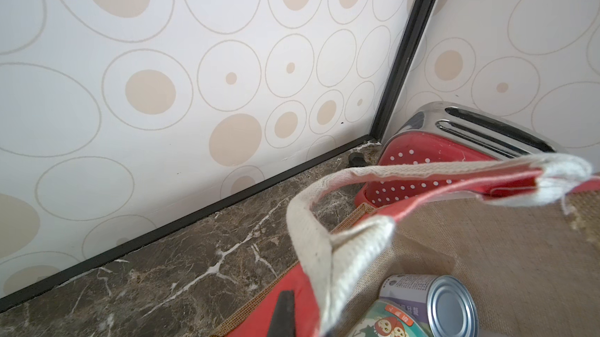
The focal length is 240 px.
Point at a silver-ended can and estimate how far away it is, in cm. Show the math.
Pixel: (435, 298)
Endpoints: (420, 324), (458, 280)
Apparent size = sqrt((458 - 420)**2 + (324 - 280)**2) = 58 px
Real size ~ 6.1 cm
Distance = focal length * real size / apparent size = 240 * 6.1 / 58 = 25.2 cm
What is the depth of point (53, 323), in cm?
29.7
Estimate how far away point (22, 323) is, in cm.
29.3
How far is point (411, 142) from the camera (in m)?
0.35
